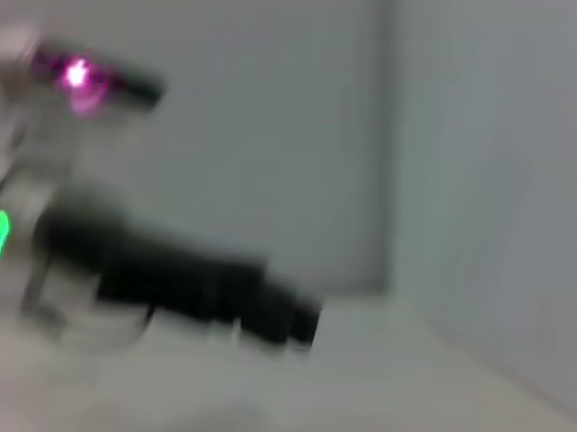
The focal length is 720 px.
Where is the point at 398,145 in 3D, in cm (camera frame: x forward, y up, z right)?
(81.6, 8.0, 12.5)

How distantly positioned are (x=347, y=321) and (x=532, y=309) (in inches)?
8.94

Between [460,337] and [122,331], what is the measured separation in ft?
1.107

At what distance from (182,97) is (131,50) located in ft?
0.228

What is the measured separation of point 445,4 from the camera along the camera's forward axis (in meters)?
0.716

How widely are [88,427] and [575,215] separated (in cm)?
40.7

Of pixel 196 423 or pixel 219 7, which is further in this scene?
pixel 219 7

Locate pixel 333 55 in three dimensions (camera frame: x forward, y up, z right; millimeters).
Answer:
(804, 180, 50)

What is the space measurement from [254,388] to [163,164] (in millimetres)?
274

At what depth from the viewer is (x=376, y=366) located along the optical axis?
67.9cm

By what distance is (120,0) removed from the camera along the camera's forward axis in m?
0.728

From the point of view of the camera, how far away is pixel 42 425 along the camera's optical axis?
533 millimetres

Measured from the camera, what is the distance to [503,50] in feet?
2.096

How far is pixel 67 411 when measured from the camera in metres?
0.556

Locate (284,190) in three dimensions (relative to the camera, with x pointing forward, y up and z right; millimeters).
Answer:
(813, 29, -5)

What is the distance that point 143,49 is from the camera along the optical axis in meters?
0.741

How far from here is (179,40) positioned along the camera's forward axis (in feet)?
2.464

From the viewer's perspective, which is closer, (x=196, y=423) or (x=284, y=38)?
(x=196, y=423)

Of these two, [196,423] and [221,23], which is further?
[221,23]

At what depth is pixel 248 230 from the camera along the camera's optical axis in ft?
2.651

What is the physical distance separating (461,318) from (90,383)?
1.182 feet
